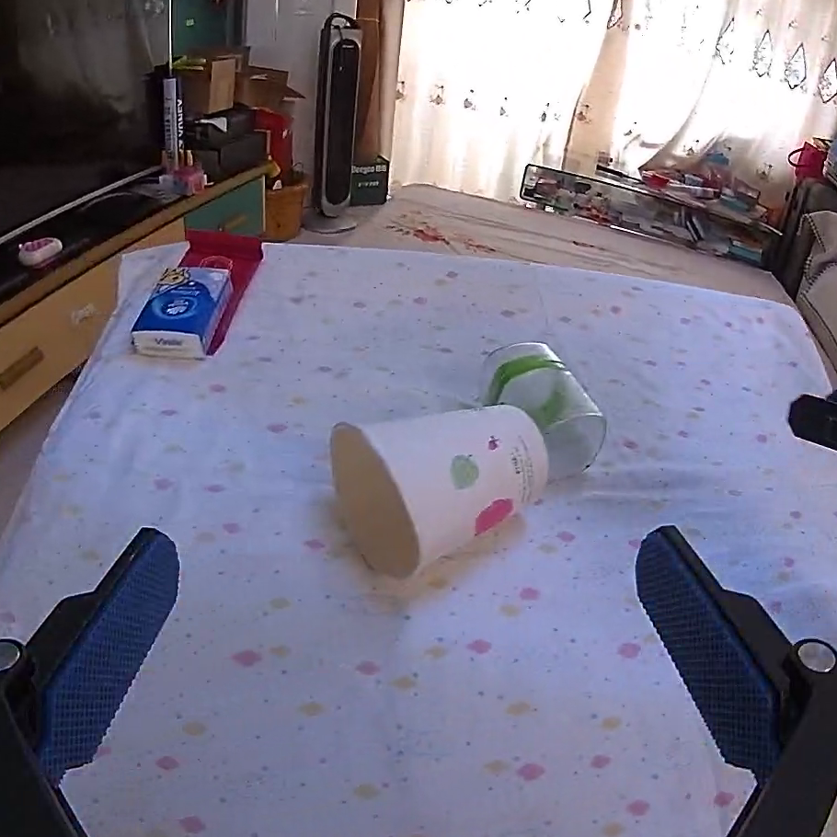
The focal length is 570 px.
**How do I get the red tray at x=245, y=250 to the location of the blue tissue pack at x=177, y=321? Answer in camera directions: left/right, up/down, forward/back. Give it in centimetres.**
2.2 to the left, 6.7 down and 8.6 back

**Would getting the blue tissue pack to the box at x=367, y=176 involve moving it closer to the camera or farther from the camera?**
farther

**When the paper cup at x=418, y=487 is moved to the blue tissue pack, does it go right or left in the photo?**
left

**In this wrist-camera image, is the box at x=367, y=176 farther from the camera than the paper cup or closer to it?**
farther

**Is the paper cup narrow enough for fingers limited to a 3.4 centimetres opening? (yes/no)**
no

**Considering only the vertical axis of the image, is the paper cup down or up from the red tray at x=245, y=250?**
down

